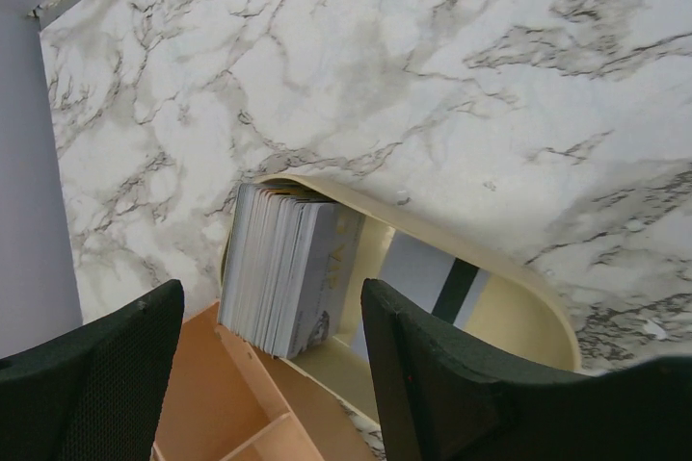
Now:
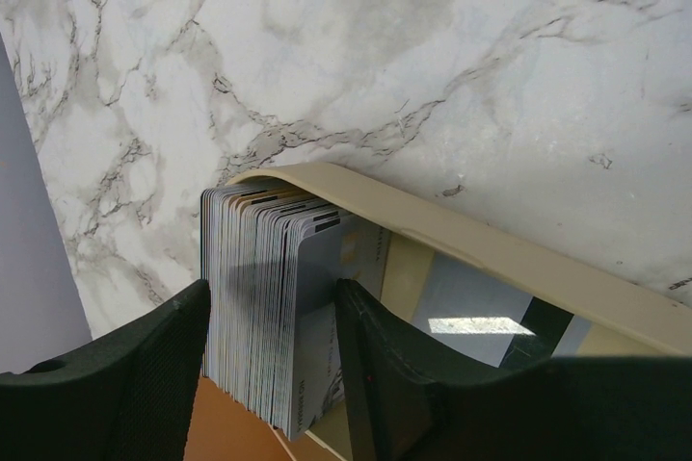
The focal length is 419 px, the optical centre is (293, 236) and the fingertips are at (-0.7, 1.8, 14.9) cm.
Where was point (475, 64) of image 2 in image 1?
[421, 122]
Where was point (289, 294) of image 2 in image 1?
[300, 256]
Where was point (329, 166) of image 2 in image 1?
[322, 179]
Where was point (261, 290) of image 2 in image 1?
[275, 249]
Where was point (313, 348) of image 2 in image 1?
[309, 295]
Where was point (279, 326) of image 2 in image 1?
[288, 281]
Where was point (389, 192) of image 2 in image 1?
[363, 196]
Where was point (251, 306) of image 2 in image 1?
[267, 266]
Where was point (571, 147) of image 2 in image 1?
[474, 177]
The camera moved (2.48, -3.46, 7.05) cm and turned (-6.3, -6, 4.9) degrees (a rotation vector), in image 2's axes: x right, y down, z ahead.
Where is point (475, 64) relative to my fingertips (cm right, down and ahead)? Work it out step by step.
Same point in image 1: (421, 122)
Lens distortion: small, but there's too little parallax to triangulate reliably
Depth by eye ~ 14.1 cm
Right of the camera = (x - centre x) * depth / focal length = (475 - 293) * 14.1 / 419 = 6.1 cm
Down from the camera = (y - centre y) * depth / focal length = (64 - 236) * 14.1 / 419 = -5.8 cm
From the fingertips = (right, down, depth) - fingertips = (6.1, -5.8, 14.1) - (-0.7, 1.8, 14.9) = (6.8, -7.6, -0.8) cm
Between the fingers? no
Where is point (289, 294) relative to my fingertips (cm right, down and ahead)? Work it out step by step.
Same point in image 1: (300, 256)
Lens distortion: small
With the camera's turn undone = (300, 256) rotated by (6.3, 6, -4.9) degrees = (344, 207)
Parallax in y = 207 - 294 = -87 px
Pixels from centre = 207 - 236 = -29 px
Depth = (focal length * move down - pixels from centre * move ahead) / parallax = (419 * (-3.46) - (-29) * 7.05) / (-87) = (-1449.74 - (-204.45)) / (-87) = -1245.29 / (-87) = 14.3 cm
Right of the camera = (x - centre x) * depth / focal length = (289 - 293) * 14.3 / 419 = -0.1 cm
Down from the camera = (y - centre y) * depth / focal length = (294 - 236) * 14.3 / 419 = 2.0 cm
From the fingertips = (right, down, depth) - fingertips = (-0.1, 2.0, 14.3) - (-0.7, 1.8, 14.9) = (0.6, 0.2, -0.6) cm
Between the fingers? yes
